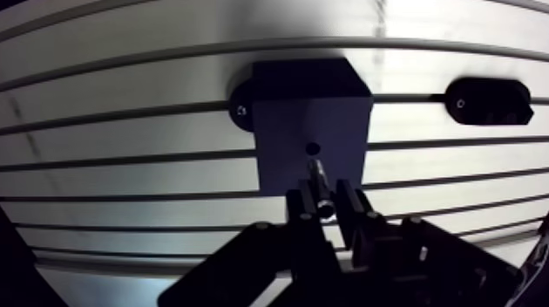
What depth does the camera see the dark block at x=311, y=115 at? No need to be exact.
About 20 cm
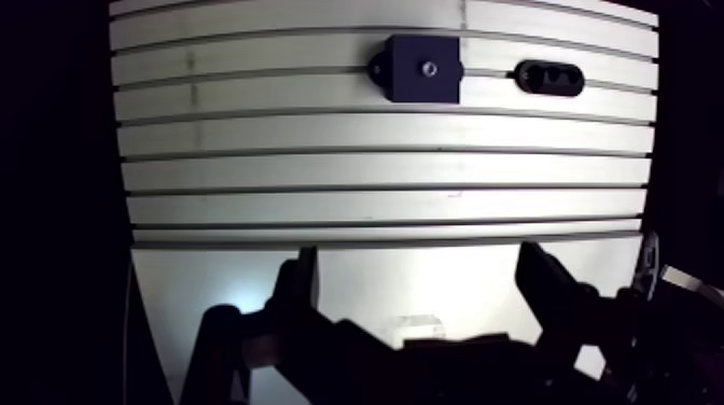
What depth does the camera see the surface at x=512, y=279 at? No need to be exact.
About 56 cm
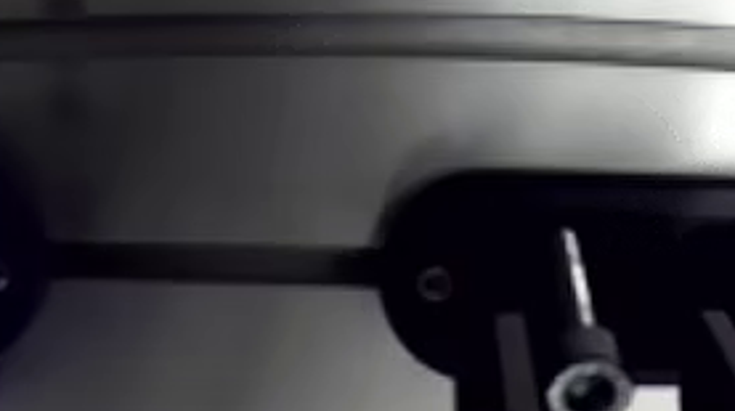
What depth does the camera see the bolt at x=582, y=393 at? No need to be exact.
About 17 cm
